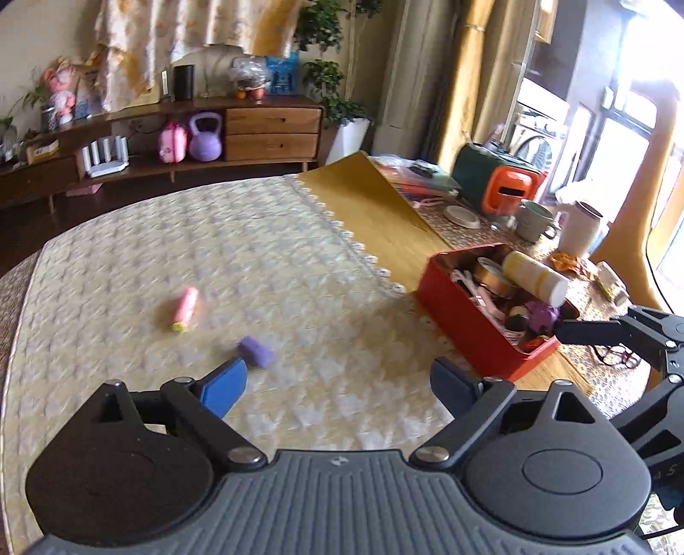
### Of the green mug at 535,220 and the small purple block at 255,351, which one is farther from the camera?
Options: the green mug | the small purple block
the green mug

### Find the real distance, not the image one, between the surface at 309,434 and the small white dish at 462,214.
Options: 1.09 metres | 0.57 metres | 2.09 metres
0.57 metres

### How far from the camera would you say the red tin box at 479,337 is?
Options: 0.21 metres | 0.33 metres | 0.54 metres | 0.89 metres
0.33 metres

